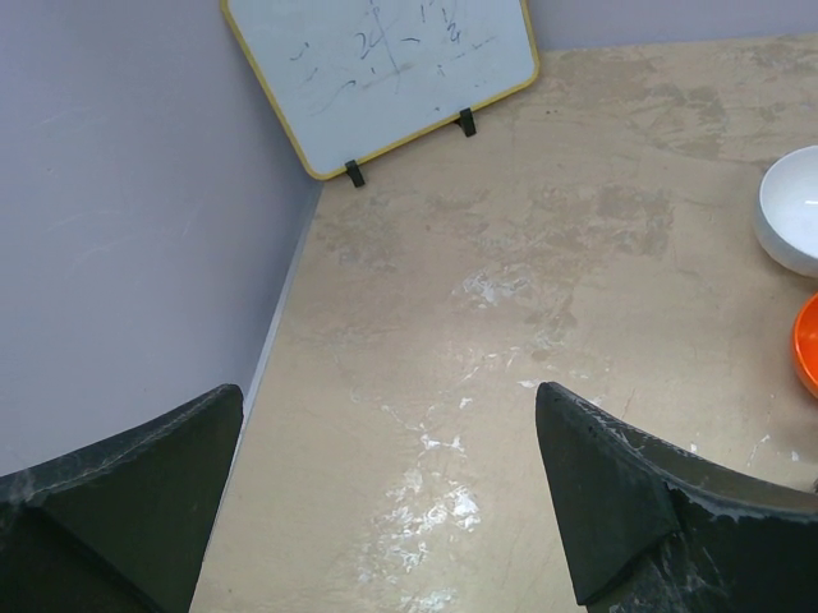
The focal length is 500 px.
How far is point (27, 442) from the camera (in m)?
0.344
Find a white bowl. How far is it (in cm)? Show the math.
Pixel: (787, 194)
Opposite edges: (786, 156), (786, 266)
Size in the image = 266 − 156 = 110 px
True size ≈ 9.5 cm
Depth = focal length × true size ÷ size in the image = 500 × 9.5 ÷ 110 = 43.2 cm
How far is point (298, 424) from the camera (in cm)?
48.9
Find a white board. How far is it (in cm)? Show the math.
Pixel: (359, 75)
Opposite edges: (265, 89), (517, 89)
Size in the image = 517 − 265 = 252 px
True size ≈ 28.7 cm
Depth = focal length × true size ÷ size in the image = 500 × 28.7 ÷ 252 = 56.9 cm
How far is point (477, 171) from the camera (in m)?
0.568
